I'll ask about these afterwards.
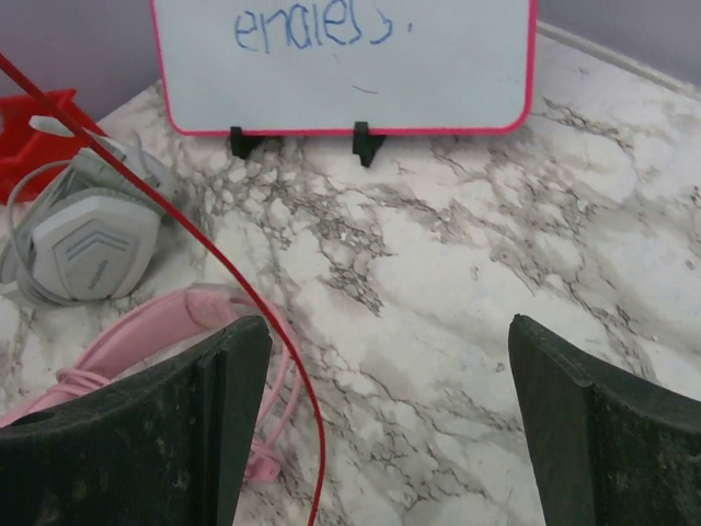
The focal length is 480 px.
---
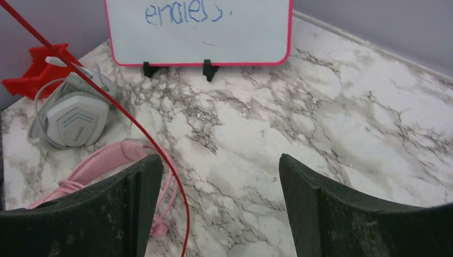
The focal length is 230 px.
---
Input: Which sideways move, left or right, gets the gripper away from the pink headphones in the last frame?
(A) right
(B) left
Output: (A) right
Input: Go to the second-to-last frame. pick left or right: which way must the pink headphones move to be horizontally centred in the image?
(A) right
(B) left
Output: (A) right
